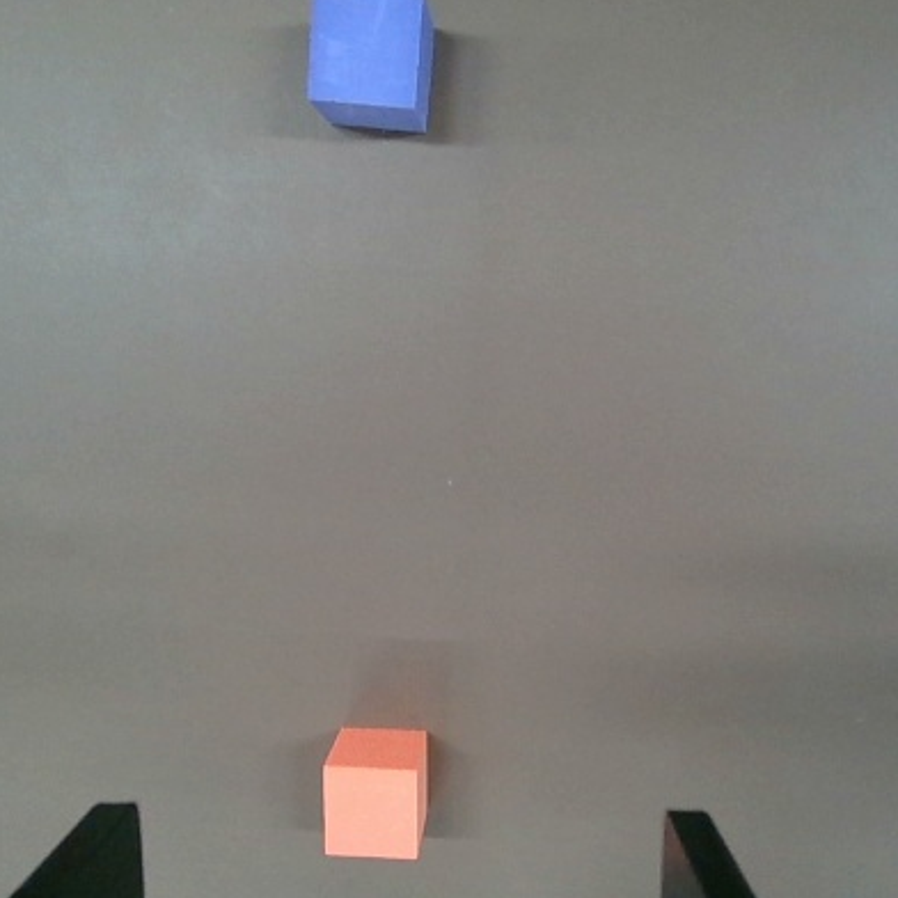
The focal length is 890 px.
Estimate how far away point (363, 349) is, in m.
0.564
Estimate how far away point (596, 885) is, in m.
0.632
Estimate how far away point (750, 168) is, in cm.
53.2
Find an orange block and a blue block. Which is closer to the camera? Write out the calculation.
Orange block: pixel (374, 763), depth: about 56.9 cm
Blue block: pixel (367, 30), depth: about 47.2 cm
Comparison: 47.2 < 56.9
Closer: blue block
